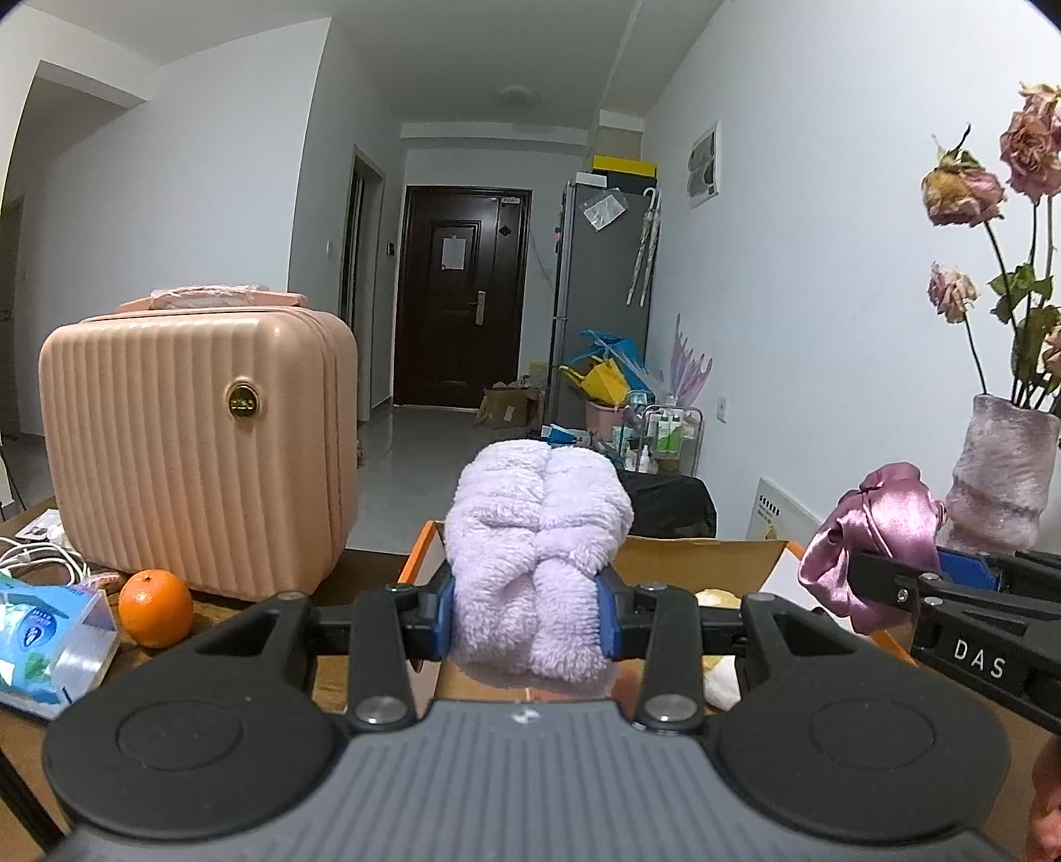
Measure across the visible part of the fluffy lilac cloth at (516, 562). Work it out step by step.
Actual size: about 4.2 cm
Edges: (447, 555), (598, 572)
Size in the image = sqrt((598 - 447)^2 + (572 - 555)^2) = 152 px
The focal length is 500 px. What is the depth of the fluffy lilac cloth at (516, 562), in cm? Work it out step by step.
Depth = focal length * actual size / size in the image = 500 * 4.2 / 152 = 13.8 cm
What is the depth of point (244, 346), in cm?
28.8
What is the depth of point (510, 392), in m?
4.142
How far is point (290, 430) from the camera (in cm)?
31.1
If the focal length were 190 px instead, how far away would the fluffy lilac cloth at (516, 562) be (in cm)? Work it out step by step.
Depth = focal length * actual size / size in the image = 190 * 4.2 / 152 = 5.2 cm
